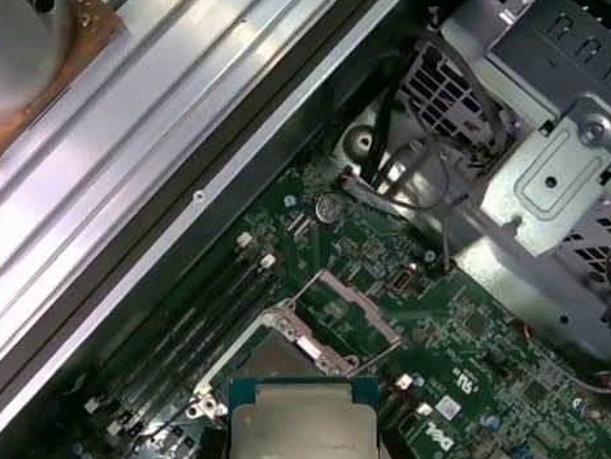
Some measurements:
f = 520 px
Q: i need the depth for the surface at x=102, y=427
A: 12.6 in
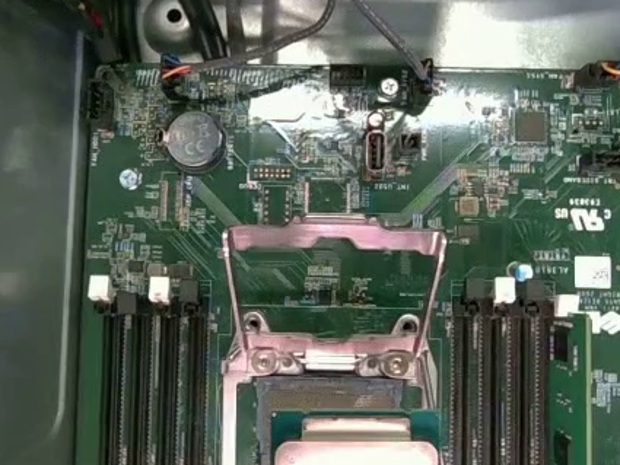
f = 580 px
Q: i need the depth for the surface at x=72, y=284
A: 8.1 in
